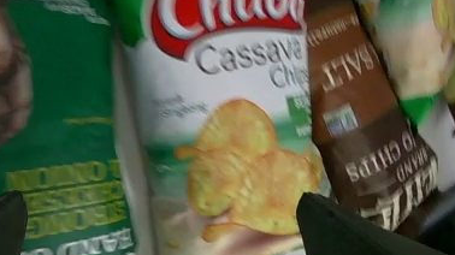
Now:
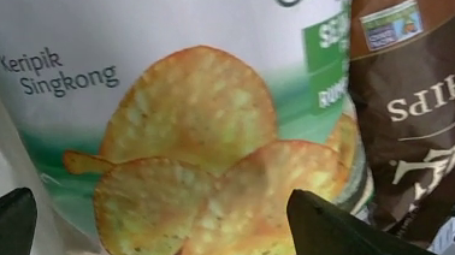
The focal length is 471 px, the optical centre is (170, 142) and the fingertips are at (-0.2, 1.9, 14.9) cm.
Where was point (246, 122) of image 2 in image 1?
[262, 136]
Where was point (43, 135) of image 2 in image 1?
[168, 139]
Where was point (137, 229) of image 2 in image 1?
[209, 189]
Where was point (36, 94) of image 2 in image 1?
[169, 117]
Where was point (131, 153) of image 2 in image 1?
[210, 145]
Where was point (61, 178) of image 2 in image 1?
[171, 165]
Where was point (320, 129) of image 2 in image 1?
[299, 147]
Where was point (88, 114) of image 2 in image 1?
[191, 126]
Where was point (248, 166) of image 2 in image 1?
[264, 161]
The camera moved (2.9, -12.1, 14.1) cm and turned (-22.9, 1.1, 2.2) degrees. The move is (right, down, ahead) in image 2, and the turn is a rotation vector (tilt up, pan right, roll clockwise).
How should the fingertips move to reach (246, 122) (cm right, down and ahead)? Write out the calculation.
Same point in image 1: (262, 136)
Lens distortion: small
Without the rotation = (262, 136) rotated by (22.9, -1.1, -2.2) degrees = (256, -67)
Disparity in y = -67 − 122 = -189 px
Pixels from centre = -67 − 142 = -209 px
Depth = (focal length × move down − pixels from centre × move ahead) ÷ disparity = (471 × (-12.1) − (-209) × 14.1) ÷ (-189) = (-5699.1 − (-2946.9)) ÷ (-189) = -2752.2 ÷ (-189) = 14.6 cm
Right of the camera = (x − centre x) × depth ÷ focal length = (246 − 170) × 14.6 ÷ 471 = 2.4 cm
Down from the camera = (y − centre y) × depth ÷ focal length = (122 − 142) × 14.6 ÷ 471 = -0.6 cm
Offset = (right, down, depth) − fingertips = (2.4, -0.6, 14.6) − (-0.2, 1.9, 14.9) = (2.6, -2.5, -0.3) cm
Between the fingers? no
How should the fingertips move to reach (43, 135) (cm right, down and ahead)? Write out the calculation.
Same point in image 1: (168, 139)
Lens distortion: small
Without the rotation = (168, 139) rotated by (22.9, -1.1, -2.2) degrees = (154, -60)
Disparity in y = -60 − 135 = -195 px
Pixels from centre = -60 − 142 = -202 px
Depth = (focal length × move down − pixels from centre × move ahead) ÷ disparity = (471 × (-12.1) − (-202) × 14.1) ÷ (-195) = (-5699.1 − (-2848.2)) ÷ (-195) = -2850.9 ÷ (-195) = 14.6 cm
Right of the camera = (x − centre x) × depth ÷ focal length = (43 − 170) × 14.6 ÷ 471 = -3.9 cm
Down from the camera = (y − centre y) × depth ÷ focal length = (135 − 142) × 14.6 ÷ 471 = -0.2 cm
Offset = (right, down, depth) − fingertips = (-3.9, -0.2, 14.6) − (-0.2, 1.9, 14.9) = (-3.7, -2.1, -0.3) cm
Between the fingers? maybe
